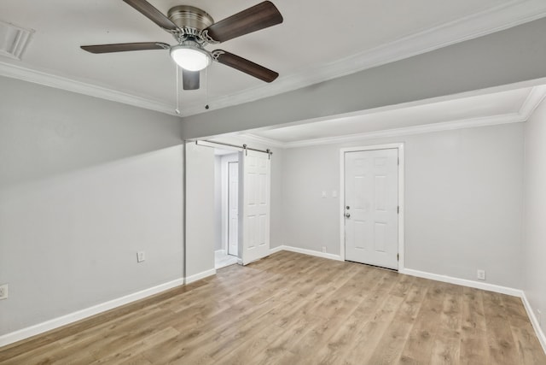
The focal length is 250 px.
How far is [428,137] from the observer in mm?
3850

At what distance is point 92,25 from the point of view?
1.62 meters

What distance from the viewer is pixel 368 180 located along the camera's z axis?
443 centimetres

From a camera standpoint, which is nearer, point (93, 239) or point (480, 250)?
point (93, 239)

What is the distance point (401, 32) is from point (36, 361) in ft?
12.1

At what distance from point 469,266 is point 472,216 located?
2.28 feet

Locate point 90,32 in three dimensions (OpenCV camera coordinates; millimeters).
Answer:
(-1224, -1009, 1691)

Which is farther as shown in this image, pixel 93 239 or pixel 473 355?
pixel 93 239

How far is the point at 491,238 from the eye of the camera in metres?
3.39

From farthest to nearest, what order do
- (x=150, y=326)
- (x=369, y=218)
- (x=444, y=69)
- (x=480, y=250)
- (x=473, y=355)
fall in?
(x=369, y=218) > (x=480, y=250) > (x=150, y=326) > (x=473, y=355) > (x=444, y=69)

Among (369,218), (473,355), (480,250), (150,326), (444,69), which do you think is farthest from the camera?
(369,218)

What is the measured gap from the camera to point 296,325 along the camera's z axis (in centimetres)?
256

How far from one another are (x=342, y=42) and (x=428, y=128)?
2741 mm

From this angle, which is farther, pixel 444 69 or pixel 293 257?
pixel 293 257

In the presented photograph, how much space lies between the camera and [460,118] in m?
3.45

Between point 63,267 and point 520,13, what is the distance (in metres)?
4.03

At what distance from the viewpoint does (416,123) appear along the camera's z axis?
12.1 feet

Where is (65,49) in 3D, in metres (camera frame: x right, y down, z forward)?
(-1.59, -1.02, 1.93)

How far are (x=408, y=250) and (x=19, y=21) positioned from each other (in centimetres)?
495

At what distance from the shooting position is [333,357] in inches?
82.1

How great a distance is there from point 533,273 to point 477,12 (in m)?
2.73

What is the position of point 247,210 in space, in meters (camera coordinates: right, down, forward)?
(-0.45, 0.51, 4.54)

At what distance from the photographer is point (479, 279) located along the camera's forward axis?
11.4ft
